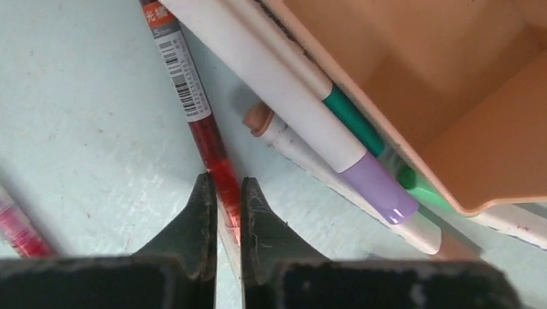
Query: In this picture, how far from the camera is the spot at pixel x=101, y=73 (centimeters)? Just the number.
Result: 13.1
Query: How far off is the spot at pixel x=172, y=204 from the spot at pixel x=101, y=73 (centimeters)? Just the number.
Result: 5.7
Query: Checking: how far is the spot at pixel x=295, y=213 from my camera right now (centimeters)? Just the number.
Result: 16.1
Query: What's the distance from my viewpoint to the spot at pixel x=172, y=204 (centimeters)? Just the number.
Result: 15.4
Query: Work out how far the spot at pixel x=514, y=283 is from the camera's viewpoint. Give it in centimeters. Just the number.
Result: 18.8
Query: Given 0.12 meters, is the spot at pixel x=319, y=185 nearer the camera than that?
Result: No.
